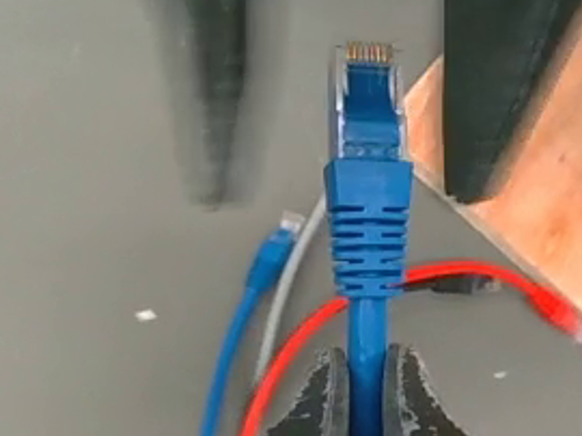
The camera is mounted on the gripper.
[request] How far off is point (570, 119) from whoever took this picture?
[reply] about 48.6 cm
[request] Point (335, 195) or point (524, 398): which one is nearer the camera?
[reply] point (335, 195)
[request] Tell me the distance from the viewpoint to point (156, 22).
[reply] about 44.8 cm
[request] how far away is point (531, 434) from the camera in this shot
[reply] about 43.1 cm
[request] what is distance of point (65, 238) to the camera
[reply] about 40.3 cm
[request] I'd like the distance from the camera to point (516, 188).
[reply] about 46.2 cm
